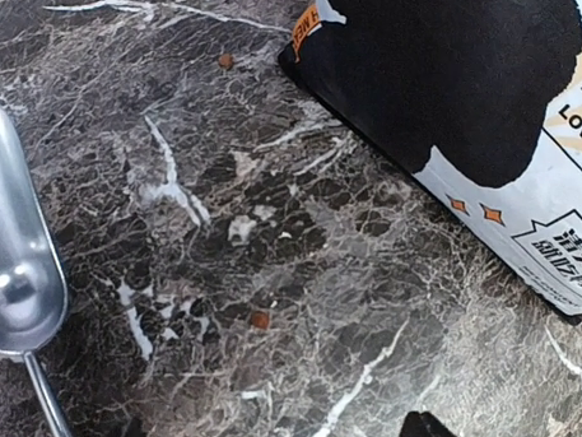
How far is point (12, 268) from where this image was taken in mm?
176

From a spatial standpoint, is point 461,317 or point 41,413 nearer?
point 41,413

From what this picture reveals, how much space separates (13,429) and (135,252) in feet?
0.378

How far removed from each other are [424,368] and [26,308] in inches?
7.89

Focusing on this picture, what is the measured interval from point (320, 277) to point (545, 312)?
14.6 centimetres

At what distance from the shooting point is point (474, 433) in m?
0.207

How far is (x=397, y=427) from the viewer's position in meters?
0.203

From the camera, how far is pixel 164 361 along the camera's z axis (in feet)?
0.643

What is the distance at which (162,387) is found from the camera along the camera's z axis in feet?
0.630

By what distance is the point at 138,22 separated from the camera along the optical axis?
24.7 cm

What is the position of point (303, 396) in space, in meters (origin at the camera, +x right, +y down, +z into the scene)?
(0.007, 0.087, 0.201)

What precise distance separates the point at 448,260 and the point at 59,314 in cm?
20.1

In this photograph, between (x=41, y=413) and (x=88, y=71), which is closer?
(x=41, y=413)

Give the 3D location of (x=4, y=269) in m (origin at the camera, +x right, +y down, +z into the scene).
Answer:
(-0.134, 0.025, 0.173)

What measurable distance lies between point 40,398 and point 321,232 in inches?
6.29

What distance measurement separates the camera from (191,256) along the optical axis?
213 millimetres

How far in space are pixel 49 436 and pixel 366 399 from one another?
0.160m

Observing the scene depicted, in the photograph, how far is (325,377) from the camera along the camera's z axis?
0.206m

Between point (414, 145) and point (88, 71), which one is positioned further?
point (88, 71)

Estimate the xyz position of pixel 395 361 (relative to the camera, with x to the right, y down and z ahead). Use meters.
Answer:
(0.054, 0.073, 0.213)

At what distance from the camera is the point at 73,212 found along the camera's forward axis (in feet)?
0.684
